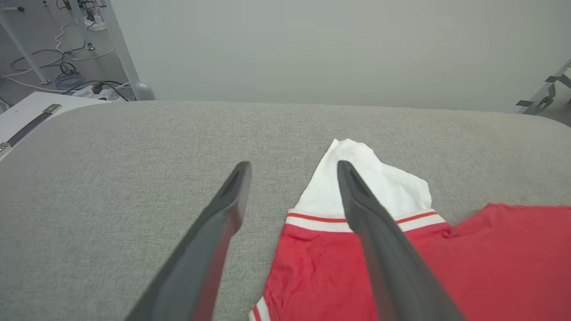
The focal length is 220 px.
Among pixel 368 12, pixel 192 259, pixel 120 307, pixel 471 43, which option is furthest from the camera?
pixel 471 43

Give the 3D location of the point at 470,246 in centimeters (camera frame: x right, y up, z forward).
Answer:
(18.4, -9.2, 20.7)

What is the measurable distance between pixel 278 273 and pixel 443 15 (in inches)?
24.11

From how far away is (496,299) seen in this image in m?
0.18

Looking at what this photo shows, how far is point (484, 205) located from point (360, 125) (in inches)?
7.17

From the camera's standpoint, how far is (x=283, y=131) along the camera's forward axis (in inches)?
12.07

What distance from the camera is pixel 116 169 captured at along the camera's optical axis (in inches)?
9.45

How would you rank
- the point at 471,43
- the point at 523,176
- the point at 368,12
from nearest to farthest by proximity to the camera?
the point at 523,176, the point at 368,12, the point at 471,43

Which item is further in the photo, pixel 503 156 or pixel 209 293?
pixel 503 156

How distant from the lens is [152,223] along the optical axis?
20.0 centimetres

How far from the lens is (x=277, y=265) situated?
0.590 ft

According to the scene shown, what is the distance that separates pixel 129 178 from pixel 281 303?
200 mm

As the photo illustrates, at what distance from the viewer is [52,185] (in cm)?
22.2

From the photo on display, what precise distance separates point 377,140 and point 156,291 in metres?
0.31

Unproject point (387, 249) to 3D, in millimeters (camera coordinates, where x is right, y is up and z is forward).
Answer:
(30, -29, 63)

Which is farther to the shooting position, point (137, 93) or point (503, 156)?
point (137, 93)

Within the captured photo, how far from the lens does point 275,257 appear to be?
184 mm

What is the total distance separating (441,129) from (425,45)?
0.924 ft

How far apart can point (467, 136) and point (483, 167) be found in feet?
0.25

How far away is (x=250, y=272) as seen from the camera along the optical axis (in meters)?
0.18

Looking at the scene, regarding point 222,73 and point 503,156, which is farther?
point 222,73

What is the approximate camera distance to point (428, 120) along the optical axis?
1.263ft

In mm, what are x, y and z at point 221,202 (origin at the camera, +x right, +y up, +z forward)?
(-23, -18, 79)
